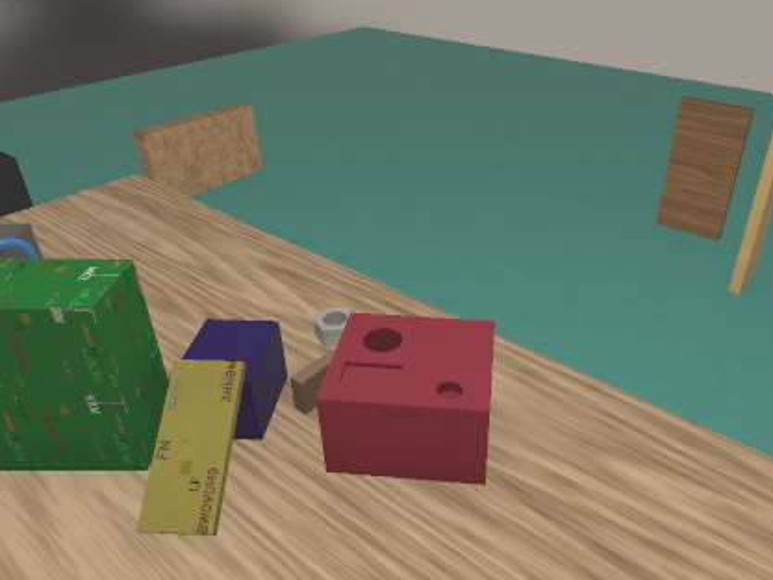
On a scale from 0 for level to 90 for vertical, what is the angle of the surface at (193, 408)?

34 degrees.

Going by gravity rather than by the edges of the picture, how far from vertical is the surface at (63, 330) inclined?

0 degrees.

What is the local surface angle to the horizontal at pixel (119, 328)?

90 degrees.

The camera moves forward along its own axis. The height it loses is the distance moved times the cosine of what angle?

58 degrees.

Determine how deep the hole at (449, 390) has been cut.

0.3 inches.

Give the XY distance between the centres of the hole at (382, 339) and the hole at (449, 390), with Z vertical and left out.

3.2 inches.

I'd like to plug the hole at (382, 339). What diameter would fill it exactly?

1.3 inches.

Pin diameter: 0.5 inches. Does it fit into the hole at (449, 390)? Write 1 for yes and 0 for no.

1

